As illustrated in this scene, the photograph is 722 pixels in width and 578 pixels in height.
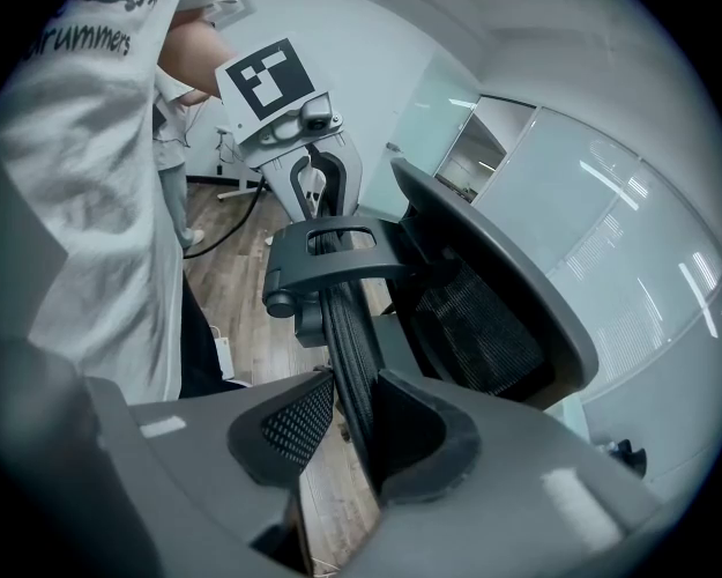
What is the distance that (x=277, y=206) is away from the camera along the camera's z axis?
1949 millimetres

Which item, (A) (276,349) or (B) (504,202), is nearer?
(A) (276,349)

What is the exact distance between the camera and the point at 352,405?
9.2 centimetres

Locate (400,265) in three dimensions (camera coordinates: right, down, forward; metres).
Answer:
(0.028, -0.017, 0.123)

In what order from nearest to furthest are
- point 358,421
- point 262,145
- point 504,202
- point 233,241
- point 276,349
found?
point 358,421 → point 262,145 → point 276,349 → point 233,241 → point 504,202

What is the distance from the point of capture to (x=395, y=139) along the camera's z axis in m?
1.995

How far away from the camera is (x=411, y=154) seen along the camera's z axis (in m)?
2.199

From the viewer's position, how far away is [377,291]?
1.747 m

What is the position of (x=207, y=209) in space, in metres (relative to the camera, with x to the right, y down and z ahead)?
(-1.673, -0.863, 1.435)

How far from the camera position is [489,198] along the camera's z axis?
5.764 ft

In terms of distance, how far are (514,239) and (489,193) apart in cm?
67.7

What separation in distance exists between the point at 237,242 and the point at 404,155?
2.523 meters

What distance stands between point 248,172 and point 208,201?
0.586 meters

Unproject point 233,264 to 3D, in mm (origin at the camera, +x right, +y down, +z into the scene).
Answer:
(-1024, -200, 1219)

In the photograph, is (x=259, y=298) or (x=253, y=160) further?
(x=259, y=298)

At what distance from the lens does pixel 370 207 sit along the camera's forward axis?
2851 mm

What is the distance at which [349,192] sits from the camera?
184 millimetres

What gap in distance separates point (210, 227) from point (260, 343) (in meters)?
1.302

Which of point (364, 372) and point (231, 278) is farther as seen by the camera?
point (231, 278)

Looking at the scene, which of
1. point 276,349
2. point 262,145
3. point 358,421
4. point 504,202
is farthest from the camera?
point 504,202

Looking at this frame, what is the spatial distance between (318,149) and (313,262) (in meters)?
0.133

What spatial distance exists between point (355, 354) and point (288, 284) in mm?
65

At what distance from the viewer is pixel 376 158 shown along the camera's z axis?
7.204ft
